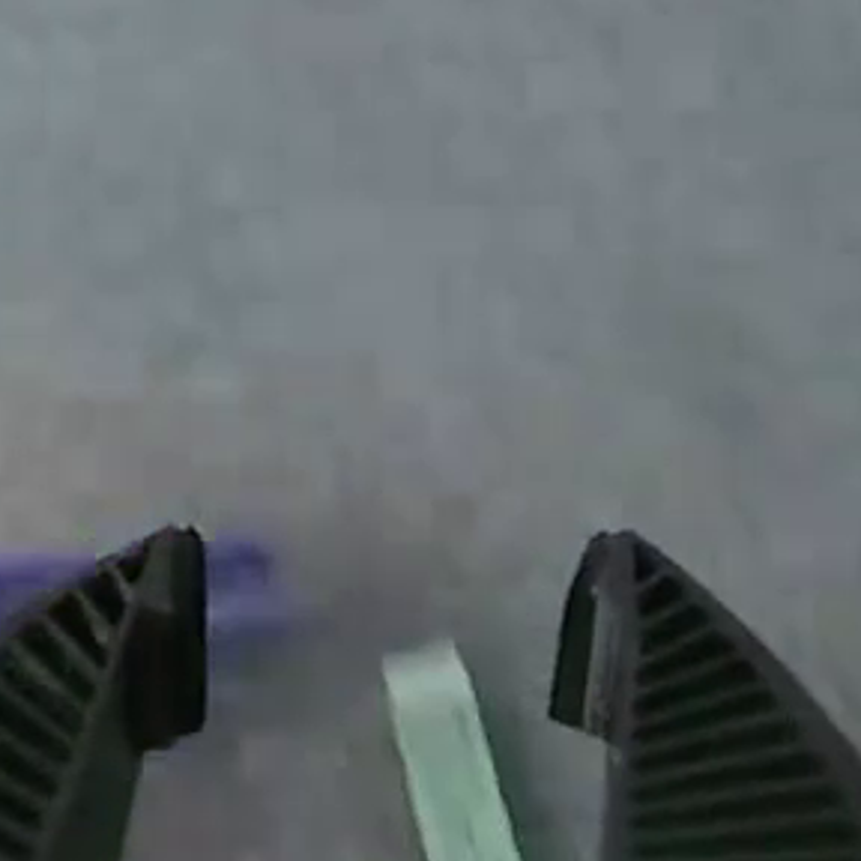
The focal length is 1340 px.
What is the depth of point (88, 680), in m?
0.10
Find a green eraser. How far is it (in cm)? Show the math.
Pixel: (452, 826)
Opposite edges: (417, 828), (507, 804)
Apparent span = sqrt((507 - 417)^2 + (828 - 804)^2) = 93 px
Physical span ≈ 1.7 cm
Depth = focal length * physical span / apparent span = 1340 * 1.7 / 93 = 24.5 cm
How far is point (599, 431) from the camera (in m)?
0.31
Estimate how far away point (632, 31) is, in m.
0.39
